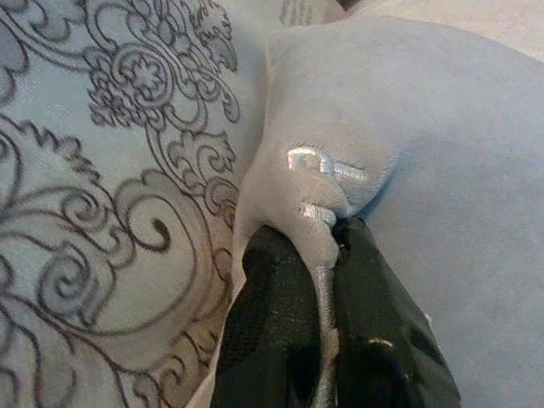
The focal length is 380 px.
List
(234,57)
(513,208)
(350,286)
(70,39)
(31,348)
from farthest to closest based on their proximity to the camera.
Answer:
(234,57), (70,39), (513,208), (31,348), (350,286)

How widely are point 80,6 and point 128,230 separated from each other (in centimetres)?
8.8

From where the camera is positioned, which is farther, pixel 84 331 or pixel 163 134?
pixel 163 134

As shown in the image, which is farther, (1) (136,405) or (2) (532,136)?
(2) (532,136)

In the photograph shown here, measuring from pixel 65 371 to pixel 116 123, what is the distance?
0.09 m

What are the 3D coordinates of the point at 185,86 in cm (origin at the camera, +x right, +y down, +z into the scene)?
(-4.0, -5.4, 17.7)

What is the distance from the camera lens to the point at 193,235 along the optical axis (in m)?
0.14

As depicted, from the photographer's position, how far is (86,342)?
10.3 centimetres

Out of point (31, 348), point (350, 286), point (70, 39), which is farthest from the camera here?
point (70, 39)

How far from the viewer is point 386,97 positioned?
0.416 ft

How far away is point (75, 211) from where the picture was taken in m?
0.11

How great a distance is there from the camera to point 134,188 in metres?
0.13

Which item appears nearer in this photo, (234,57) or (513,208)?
(513,208)

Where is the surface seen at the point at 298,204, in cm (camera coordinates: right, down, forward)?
(0.6, 0.0, 8.3)

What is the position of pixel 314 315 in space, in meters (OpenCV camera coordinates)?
(0.007, 0.020, 0.066)

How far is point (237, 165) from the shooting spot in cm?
17.3

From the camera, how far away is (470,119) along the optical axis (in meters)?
0.13

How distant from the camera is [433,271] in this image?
10.4cm

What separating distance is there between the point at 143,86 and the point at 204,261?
0.08 meters

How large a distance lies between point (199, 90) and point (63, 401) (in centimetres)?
13.8

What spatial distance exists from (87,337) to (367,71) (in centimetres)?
12.5

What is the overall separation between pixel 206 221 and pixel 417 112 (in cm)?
8.3

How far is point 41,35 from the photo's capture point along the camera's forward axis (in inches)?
5.05
